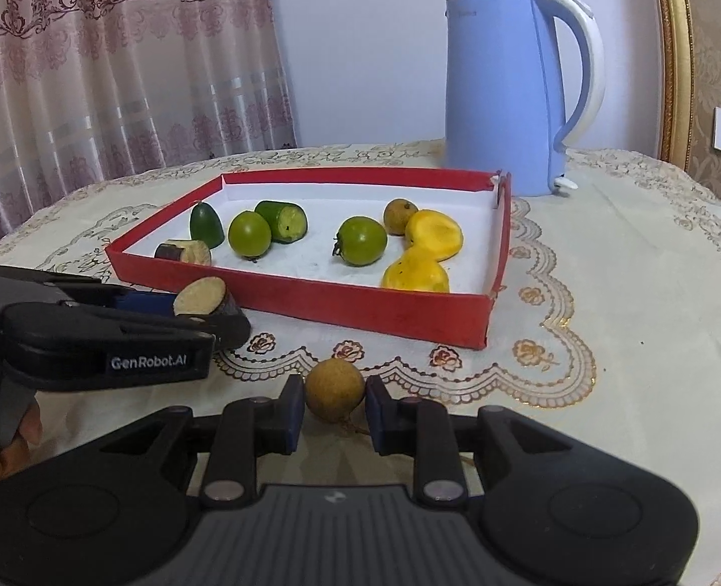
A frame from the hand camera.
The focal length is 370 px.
Next, the distance between the surface at <111, 156> and the surface at <189, 124>.
Answer:
Approximately 27.5 centimeters.
What's the distance to the surface at <111, 156> from the camera position?
Answer:
It's about 89.0 centimeters away.
Which is at less depth: the surface at <189, 124> or the surface at <276, 469>?
Answer:
The surface at <276, 469> is nearer the lens.
Depth of the surface at <570, 71> from the viewer?
Answer:
Roughly 71.2 centimeters from the viewpoint.
What is the distance between the camera and the surface at <391, 235>?
Answer:
I'd say 30.1 centimeters.
